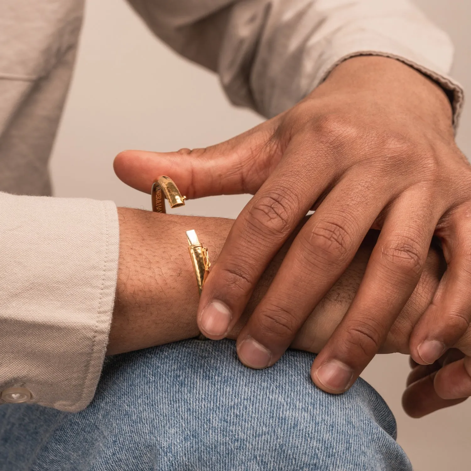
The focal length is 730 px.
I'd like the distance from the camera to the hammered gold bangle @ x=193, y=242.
0.282 m.

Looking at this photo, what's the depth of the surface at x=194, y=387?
0.265 m.

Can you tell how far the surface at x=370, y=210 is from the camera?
0.291 m.

